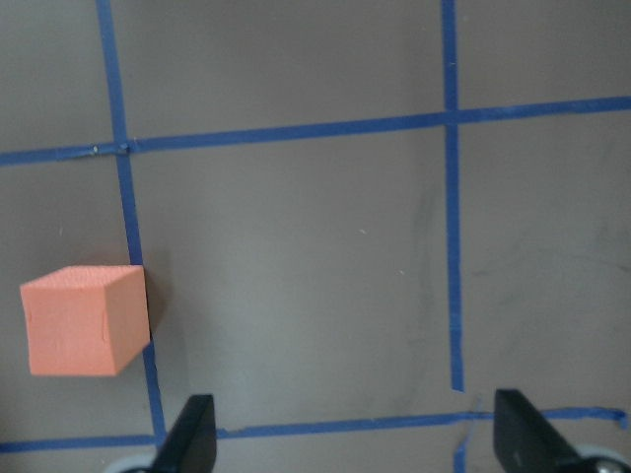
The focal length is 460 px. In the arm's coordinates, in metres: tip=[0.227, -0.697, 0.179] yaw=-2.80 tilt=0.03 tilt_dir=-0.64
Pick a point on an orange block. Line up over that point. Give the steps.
Orange block: at (84, 310)
Spot straight below the gripper: (339, 292)
Gap right in the image: about -0.169 m
Gap up in the image: about 0.004 m
Image right, in the arm's axes = (cos(yaw), sin(yaw)) = (cos(-2.80), sin(-2.80)) = (-0.942, -0.335)
Image up, in the arm's axes = (-sin(yaw), cos(yaw)) = (0.335, -0.942)
Move = gap right * image right + gap up * image up = -0.169 * (-0.942, -0.335) + 0.004 * (0.335, -0.942) = (0.161, 0.053) m
Target = tip + move = (0.227, -0.697) + (0.161, 0.053) = (0.388, -0.644) m
Distance to move = sqrt(0.161^2 + 0.053^2) = 0.169 m
Lined up to begin with (within 0.02 m)? 0.169 >= 0.02, so no
